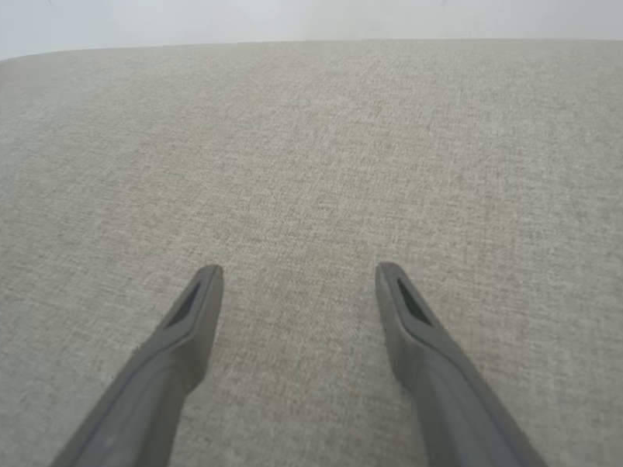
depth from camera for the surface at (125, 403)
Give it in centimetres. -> 6.8
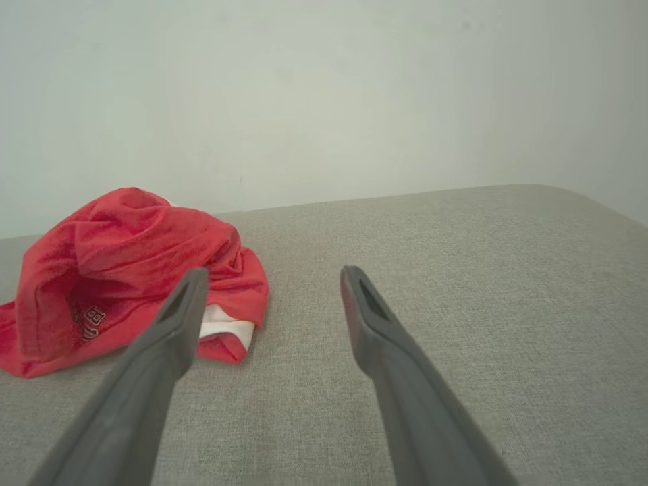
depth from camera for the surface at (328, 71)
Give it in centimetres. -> 54.9
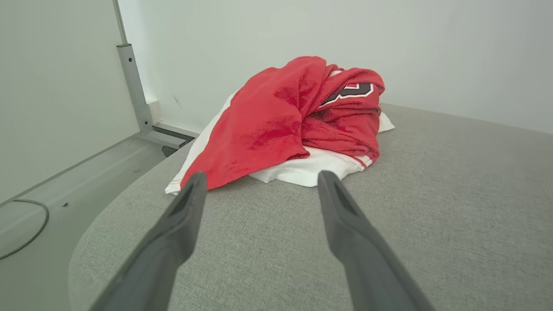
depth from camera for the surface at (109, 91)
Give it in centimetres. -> 84.3
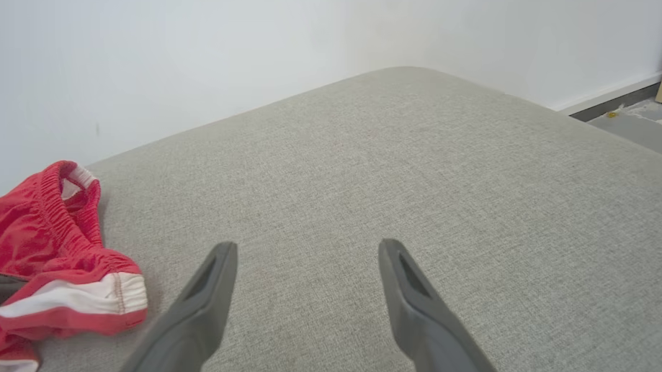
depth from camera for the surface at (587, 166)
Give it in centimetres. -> 24.2
